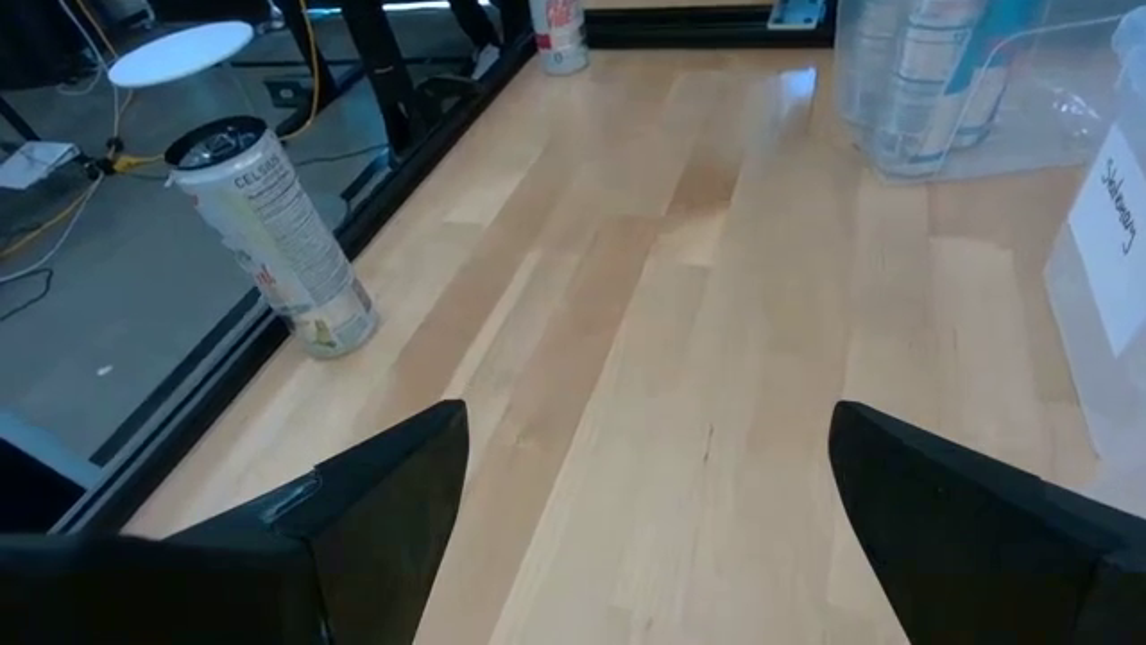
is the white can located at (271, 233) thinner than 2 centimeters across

No

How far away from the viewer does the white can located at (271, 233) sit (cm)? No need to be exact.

The camera is 33 centimeters from the white can located at (271, 233).

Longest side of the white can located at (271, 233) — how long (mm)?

I make the white can located at (271, 233) about 160 millimeters.

